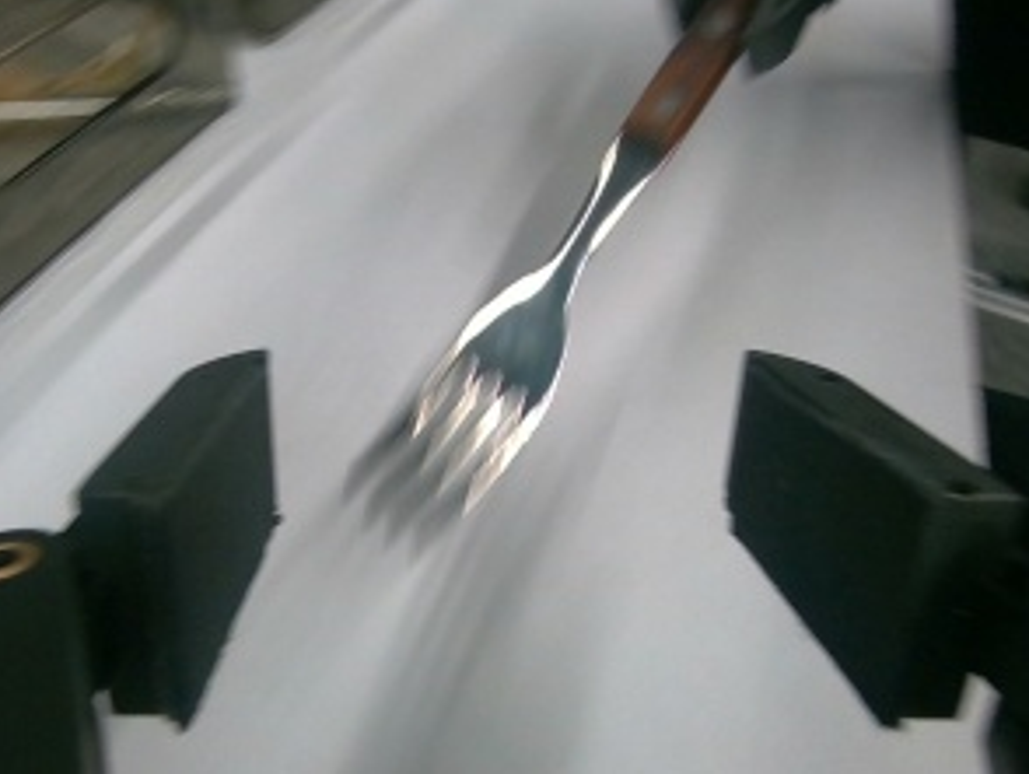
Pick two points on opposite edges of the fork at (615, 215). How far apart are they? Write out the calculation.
Physical span ≈ 13.3 cm
Edge pixels: (428, 478), (745, 34)
Span in the image = √((745 − 428)² + (478 − 34)²) = 546 px
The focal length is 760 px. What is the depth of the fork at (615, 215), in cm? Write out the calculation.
Depth = focal length × physical span / span in the image = 760 × 13.3 / 546 = 18.5 cm
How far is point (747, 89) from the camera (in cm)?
32.2
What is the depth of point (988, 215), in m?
1.107
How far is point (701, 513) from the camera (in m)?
0.191
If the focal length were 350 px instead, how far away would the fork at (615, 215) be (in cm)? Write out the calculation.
Depth = focal length × physical span / span in the image = 350 × 13.3 / 546 = 8.5 cm
